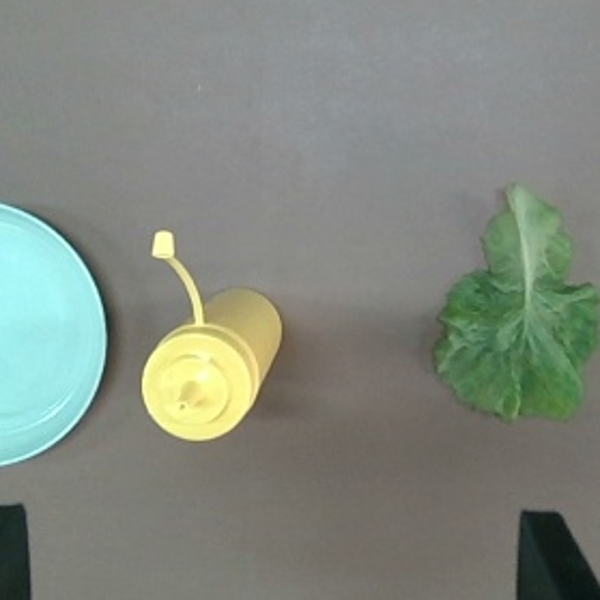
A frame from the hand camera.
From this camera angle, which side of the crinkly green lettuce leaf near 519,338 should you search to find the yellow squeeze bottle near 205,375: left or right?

left

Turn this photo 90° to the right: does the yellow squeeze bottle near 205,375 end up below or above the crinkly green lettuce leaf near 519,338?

above

